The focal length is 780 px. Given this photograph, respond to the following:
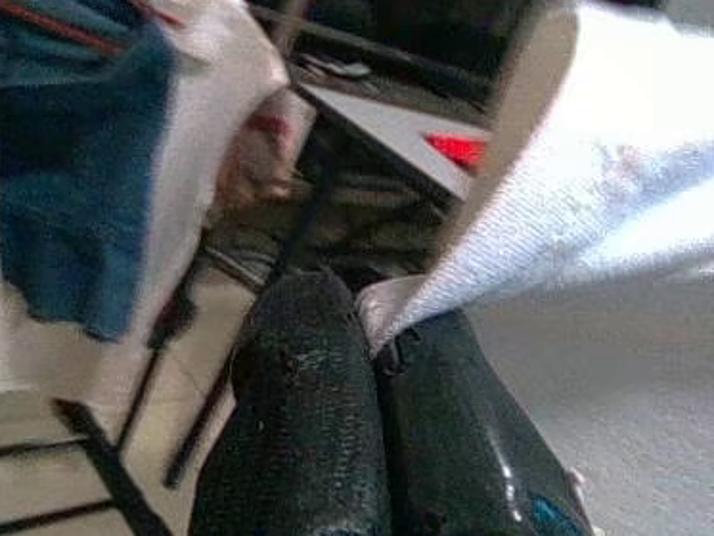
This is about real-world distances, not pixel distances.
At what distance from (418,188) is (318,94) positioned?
0.200 metres

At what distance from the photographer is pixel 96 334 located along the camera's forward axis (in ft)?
2.528

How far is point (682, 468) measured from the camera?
0.111m

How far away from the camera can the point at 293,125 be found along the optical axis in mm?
840

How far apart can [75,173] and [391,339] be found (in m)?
0.762

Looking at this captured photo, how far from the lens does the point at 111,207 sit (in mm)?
762

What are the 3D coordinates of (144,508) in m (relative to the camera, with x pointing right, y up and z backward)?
(-0.308, -0.350, -1.105)

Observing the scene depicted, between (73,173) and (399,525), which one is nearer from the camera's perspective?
(399,525)

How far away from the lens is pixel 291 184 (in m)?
0.863

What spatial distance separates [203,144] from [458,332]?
0.791 metres

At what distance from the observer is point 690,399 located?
11.4 centimetres

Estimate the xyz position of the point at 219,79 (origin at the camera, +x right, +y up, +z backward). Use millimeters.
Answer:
(-148, 199, -817)

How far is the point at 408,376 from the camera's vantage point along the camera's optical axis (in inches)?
2.88

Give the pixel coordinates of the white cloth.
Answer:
(630,177)

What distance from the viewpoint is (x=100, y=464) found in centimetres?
114.4

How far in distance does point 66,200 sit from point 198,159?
0.148 meters

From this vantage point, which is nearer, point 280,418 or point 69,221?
point 280,418
